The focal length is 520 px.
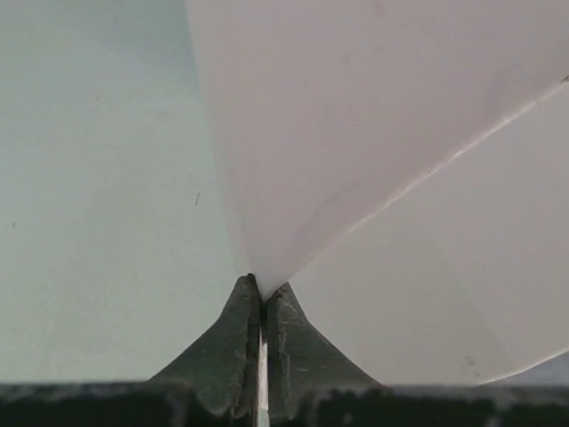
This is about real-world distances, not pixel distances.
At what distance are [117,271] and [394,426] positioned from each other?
1.191 ft

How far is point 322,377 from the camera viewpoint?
0.259 feet

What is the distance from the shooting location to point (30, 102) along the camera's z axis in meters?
0.323

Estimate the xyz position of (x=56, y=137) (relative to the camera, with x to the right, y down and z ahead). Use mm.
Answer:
(-148, -49, 335)

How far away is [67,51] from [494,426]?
35.5 centimetres

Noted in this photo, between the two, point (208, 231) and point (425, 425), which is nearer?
point (425, 425)

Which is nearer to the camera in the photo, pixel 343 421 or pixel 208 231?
pixel 343 421

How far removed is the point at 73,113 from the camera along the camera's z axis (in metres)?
0.338

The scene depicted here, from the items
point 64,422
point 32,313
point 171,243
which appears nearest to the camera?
point 64,422

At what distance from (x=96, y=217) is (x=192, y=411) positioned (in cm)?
34.3

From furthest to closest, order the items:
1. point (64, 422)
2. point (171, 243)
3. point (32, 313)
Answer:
point (171, 243), point (32, 313), point (64, 422)

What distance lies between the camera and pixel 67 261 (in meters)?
0.350

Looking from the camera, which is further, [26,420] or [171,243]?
[171,243]

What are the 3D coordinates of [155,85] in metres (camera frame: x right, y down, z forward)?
(-0.091, -0.090, 0.366)

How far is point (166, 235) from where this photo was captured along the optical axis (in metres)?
0.387

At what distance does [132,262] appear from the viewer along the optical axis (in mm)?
375

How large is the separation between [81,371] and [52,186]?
0.443ft

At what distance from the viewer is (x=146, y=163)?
1.212 feet

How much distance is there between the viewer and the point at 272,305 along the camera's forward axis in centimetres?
11.8

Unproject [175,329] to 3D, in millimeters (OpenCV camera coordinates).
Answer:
(-86, 91, 402)

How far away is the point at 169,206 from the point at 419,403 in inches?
14.35

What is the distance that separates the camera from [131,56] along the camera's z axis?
35.3 cm

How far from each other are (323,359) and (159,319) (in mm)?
329
